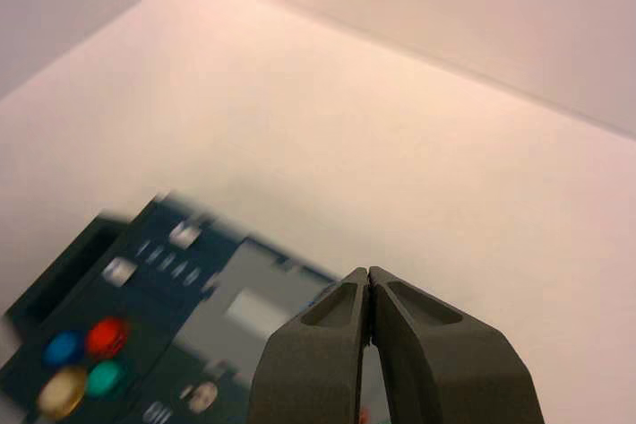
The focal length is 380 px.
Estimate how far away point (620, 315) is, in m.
0.39
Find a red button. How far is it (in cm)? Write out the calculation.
Position in the image: (107, 337)
Edge pixels: (94, 324), (119, 350)
Size in pixels = sqrt((119 - 94)**2 + (350 - 324)**2) = 36 px
Real size ~ 3.1 cm
Depth = focal length * real size / size in pixels = 380 * 3.1 / 36 = 32.7 cm
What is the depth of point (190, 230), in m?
0.35
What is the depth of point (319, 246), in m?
0.45
